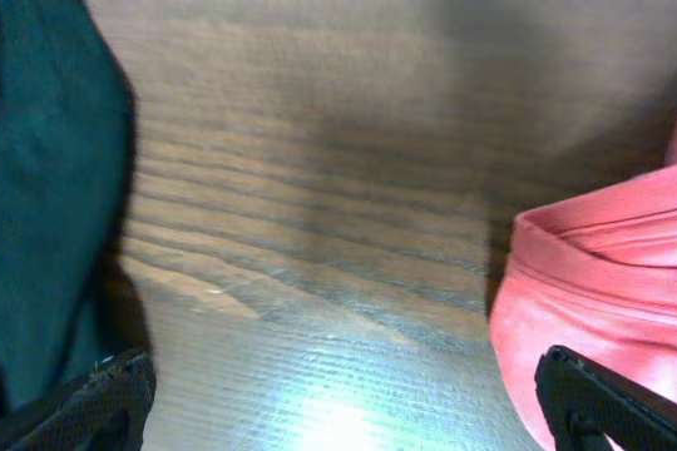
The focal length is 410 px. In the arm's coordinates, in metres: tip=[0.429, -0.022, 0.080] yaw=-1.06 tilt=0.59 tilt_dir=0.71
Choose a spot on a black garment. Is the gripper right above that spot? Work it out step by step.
Black garment: at (35, 102)
Spot straight below the gripper: (370, 324)
Error right in the picture: about -0.168 m
Error up in the picture: about 0.106 m
Picture right, in the arm's axes = (cos(yaw), sin(yaw)) = (cos(-1.06), sin(-1.06)) = (0.489, -0.872)
Picture up, in the arm's axes = (-sin(yaw), cos(yaw)) = (0.872, 0.489)
Move = error right * picture right + error up * picture up = -0.168 * (0.489, -0.872) + 0.106 * (0.872, 0.489) = (0.010, 0.198) m
Goal = tip + move = (0.429, -0.022) + (0.010, 0.198) = (0.439, 0.176) m
Distance to move = sqrt(0.010^2 + 0.198^2) = 0.198 m
Lined up (within 0.02 m)? 0.198 >= 0.02, so no
